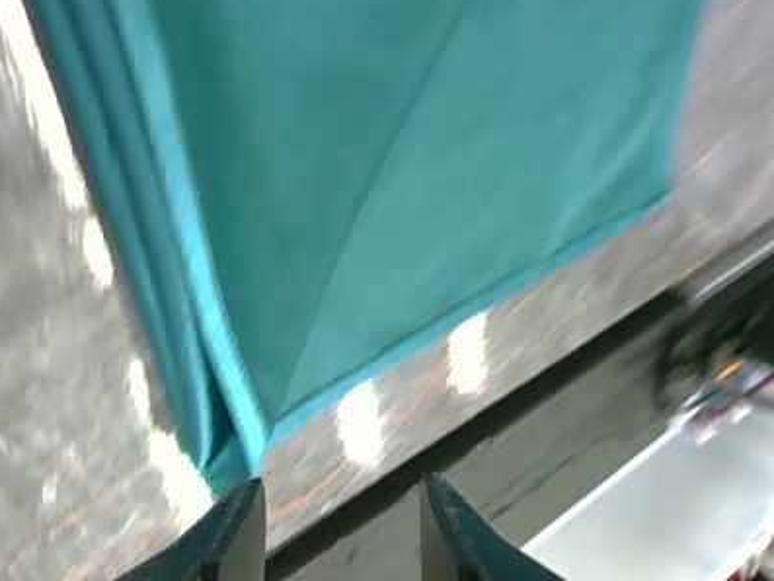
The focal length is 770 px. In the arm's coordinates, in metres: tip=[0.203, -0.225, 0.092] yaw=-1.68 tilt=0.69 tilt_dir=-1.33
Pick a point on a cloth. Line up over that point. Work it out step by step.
Cloth: pixel (351, 131)
Where the gripper would land: (144, 310)
Offset right in the image ≈ 0.070 m
Offset up in the image ≈ 0.033 m
Image right, in the arm's axes = (cos(yaw), sin(yaw)) = (cos(-1.68), sin(-1.68)) = (-0.109, -0.994)
Image up, in the arm's axes = (-sin(yaw), cos(yaw)) = (0.994, -0.109)
Move = offset right × image right + offset up × image up = 0.070 × (-0.109, -0.994) + 0.033 × (0.994, -0.109) = (0.025, -0.073) m
Target = tip + move = (0.203, -0.225) + (0.025, -0.073) = (0.228, -0.298) m
Length of the move = √(0.025² + (-0.073)²) = 0.077 m
Lined up before the move (within 0.02 m)? 0.077 ≥ 0.02, so no
